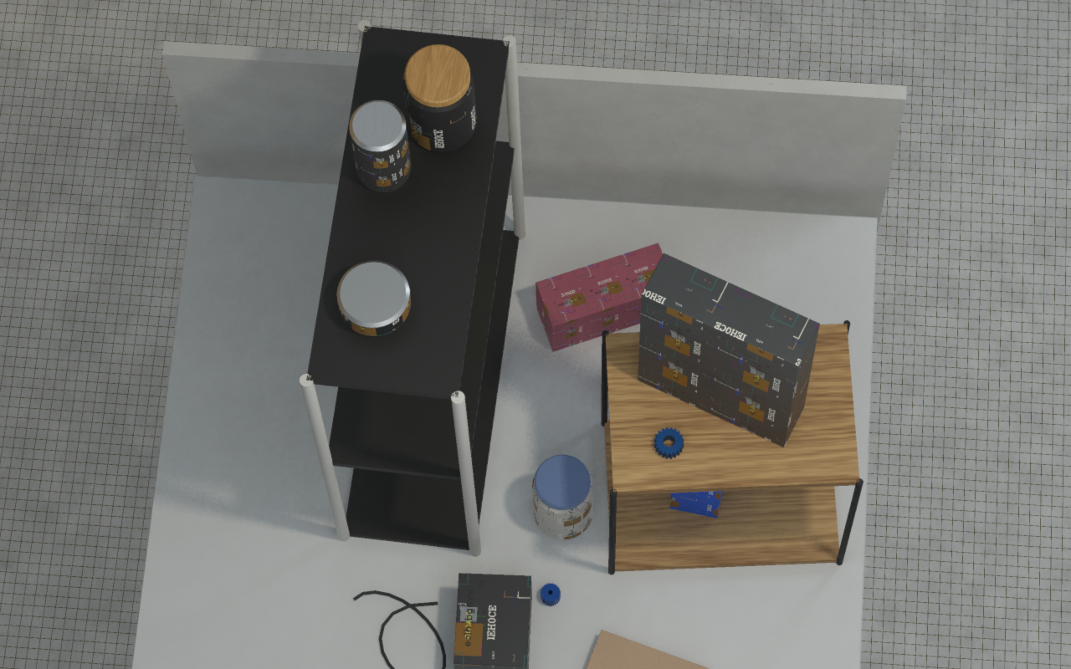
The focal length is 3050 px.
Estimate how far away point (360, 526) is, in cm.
409.7
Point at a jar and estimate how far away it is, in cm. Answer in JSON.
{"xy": [562, 497], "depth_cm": 397.7}
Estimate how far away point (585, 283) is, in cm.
413.1
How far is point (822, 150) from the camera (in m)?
4.16
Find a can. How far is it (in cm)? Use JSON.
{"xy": [380, 145], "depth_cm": 353.1}
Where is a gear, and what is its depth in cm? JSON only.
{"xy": [550, 594], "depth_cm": 404.6}
